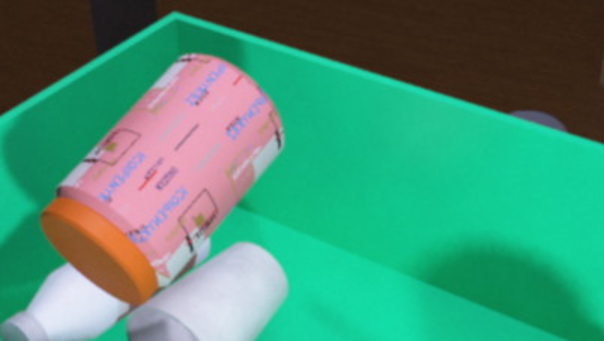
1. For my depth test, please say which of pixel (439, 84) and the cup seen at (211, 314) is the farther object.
Pixel (439, 84), I'd say.
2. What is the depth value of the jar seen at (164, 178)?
Close to 610 mm.
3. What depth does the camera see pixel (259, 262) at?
Looks like 751 mm.
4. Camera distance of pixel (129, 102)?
The depth is 829 mm.
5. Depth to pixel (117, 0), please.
The camera is 2165 mm from pixel (117, 0).
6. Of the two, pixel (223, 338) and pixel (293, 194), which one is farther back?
pixel (293, 194)
